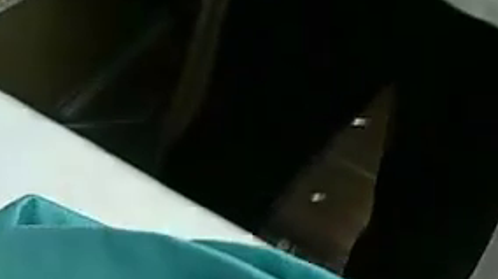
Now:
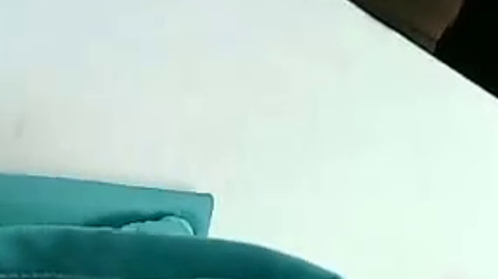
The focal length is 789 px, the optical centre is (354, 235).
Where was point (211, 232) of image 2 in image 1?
out of view
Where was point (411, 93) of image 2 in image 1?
out of view
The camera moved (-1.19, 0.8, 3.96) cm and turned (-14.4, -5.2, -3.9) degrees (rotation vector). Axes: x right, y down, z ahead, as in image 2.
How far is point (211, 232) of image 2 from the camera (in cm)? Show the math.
In image 1: out of view, so can't triangulate
Estimated depth ≈ 35.9 cm
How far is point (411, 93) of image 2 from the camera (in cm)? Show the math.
In image 1: out of view, so can't triangulate
Estimated depth ≈ 43.3 cm
